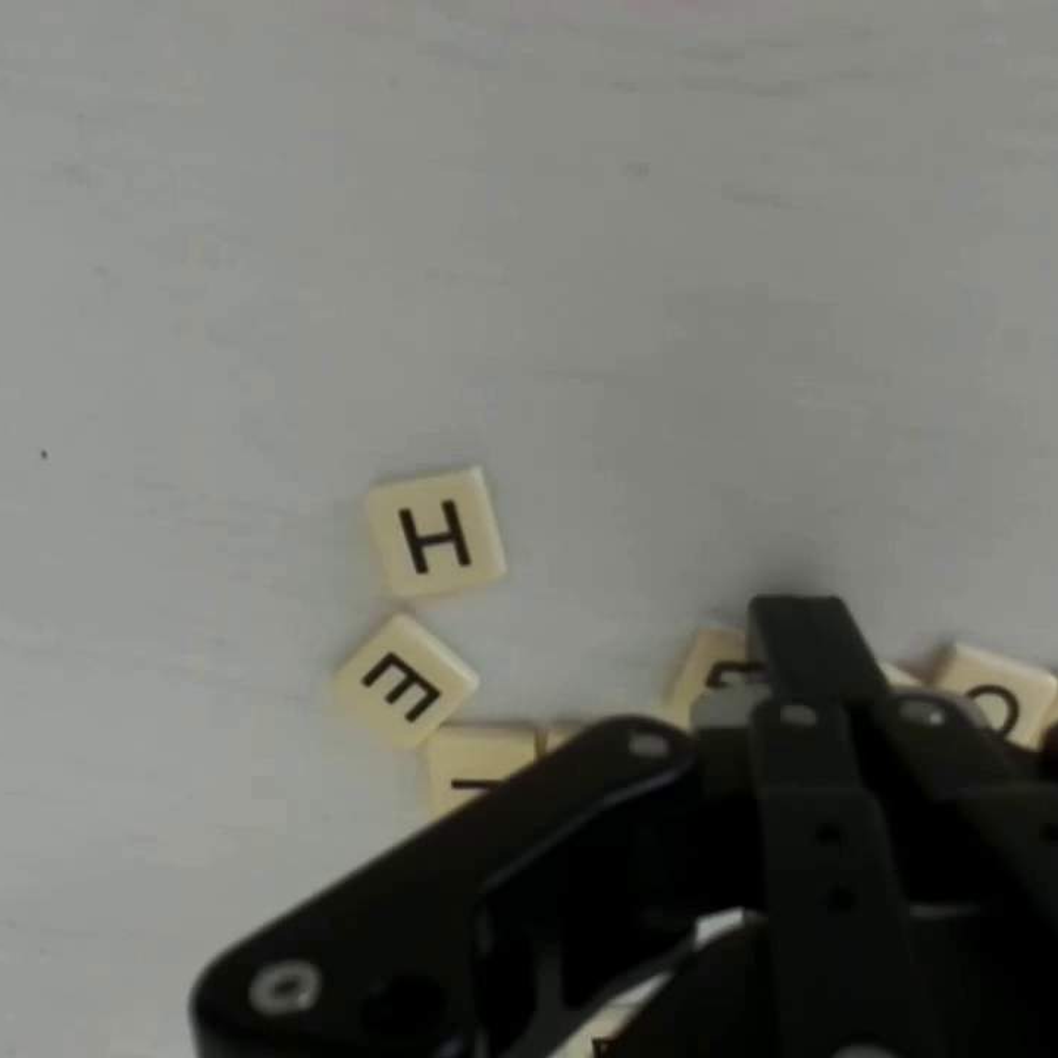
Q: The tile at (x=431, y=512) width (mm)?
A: 20 mm.
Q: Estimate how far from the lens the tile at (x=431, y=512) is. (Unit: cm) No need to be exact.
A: 17 cm.
